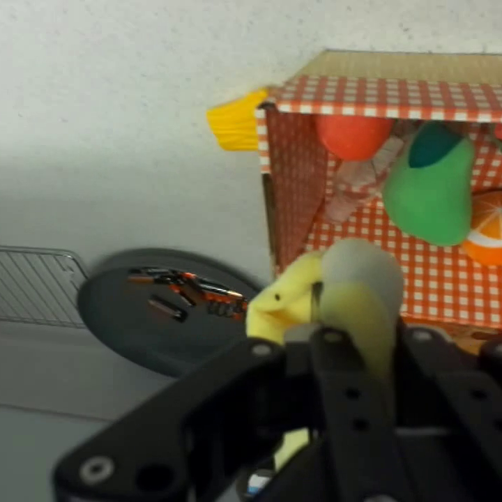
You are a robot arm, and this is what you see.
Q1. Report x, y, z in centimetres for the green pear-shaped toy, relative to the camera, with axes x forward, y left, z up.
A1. (32.3, -11.3, 3.2)

